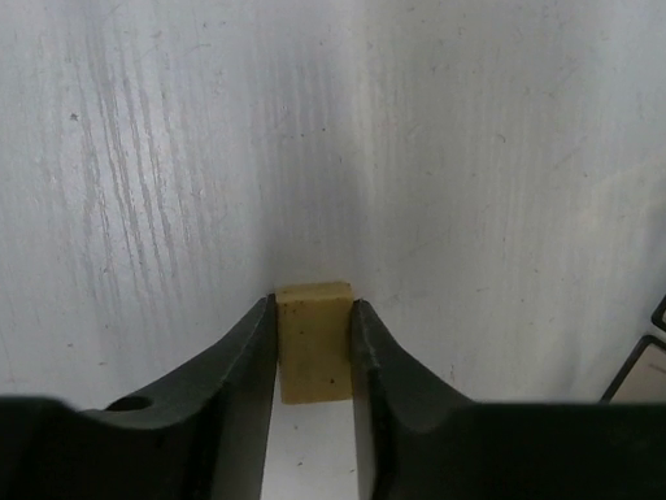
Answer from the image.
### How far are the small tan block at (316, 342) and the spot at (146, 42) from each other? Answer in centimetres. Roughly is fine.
9 cm

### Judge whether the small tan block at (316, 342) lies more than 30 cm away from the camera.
No

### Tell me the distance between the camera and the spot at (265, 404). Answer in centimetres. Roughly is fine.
11 cm

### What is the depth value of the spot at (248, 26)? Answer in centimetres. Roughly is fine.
13 cm

